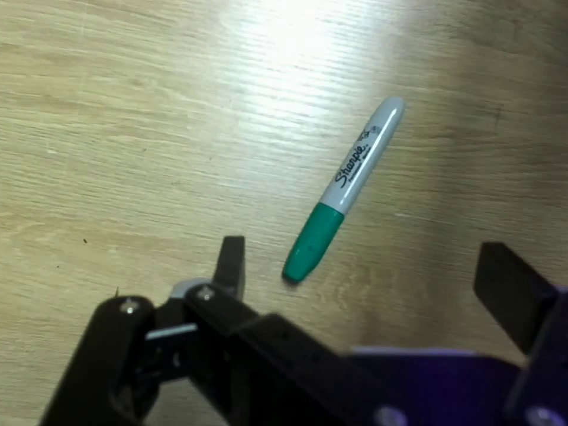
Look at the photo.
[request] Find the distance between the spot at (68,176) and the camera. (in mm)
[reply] Around 282 mm
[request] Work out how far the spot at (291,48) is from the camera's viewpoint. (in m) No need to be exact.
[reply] Around 0.29 m
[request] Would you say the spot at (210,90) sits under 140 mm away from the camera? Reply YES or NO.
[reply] NO
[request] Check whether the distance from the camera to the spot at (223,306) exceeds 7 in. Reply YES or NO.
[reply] NO
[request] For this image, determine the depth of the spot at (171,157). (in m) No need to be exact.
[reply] Around 0.29 m
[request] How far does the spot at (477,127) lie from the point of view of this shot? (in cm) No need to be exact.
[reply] Around 30 cm
